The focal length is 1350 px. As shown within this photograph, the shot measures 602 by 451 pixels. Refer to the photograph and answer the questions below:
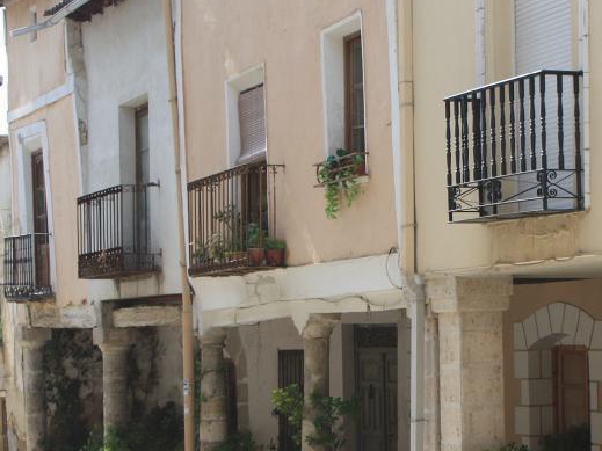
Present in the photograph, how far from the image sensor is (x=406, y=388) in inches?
676

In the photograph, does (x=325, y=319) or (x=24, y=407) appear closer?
(x=325, y=319)

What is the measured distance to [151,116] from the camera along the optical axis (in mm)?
18450

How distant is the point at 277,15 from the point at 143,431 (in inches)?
297

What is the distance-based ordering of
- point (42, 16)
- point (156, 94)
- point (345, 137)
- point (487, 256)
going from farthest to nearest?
1. point (42, 16)
2. point (156, 94)
3. point (345, 137)
4. point (487, 256)

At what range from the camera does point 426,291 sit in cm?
1171

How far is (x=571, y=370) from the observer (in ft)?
48.1

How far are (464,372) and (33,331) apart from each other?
13357 millimetres

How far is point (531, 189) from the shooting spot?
9912 mm

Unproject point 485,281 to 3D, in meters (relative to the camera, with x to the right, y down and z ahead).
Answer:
(1.55, 0.47, 11.29)

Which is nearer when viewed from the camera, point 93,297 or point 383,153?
point 383,153

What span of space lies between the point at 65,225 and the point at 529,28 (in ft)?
41.6

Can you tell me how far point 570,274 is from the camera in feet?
37.3

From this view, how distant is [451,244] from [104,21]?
10275 mm

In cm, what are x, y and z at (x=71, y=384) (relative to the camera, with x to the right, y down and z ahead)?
(-396, 275, 2354)

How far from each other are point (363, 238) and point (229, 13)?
415 centimetres

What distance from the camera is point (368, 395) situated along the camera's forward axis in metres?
18.3

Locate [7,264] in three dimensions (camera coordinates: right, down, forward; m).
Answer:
(-5.09, 0.70, 23.87)

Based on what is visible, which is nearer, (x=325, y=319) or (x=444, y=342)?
(x=444, y=342)

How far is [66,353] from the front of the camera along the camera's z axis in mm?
23622

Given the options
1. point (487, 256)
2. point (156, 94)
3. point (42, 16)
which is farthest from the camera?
point (42, 16)

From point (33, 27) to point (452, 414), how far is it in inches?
434

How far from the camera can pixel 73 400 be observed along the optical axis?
23606 mm
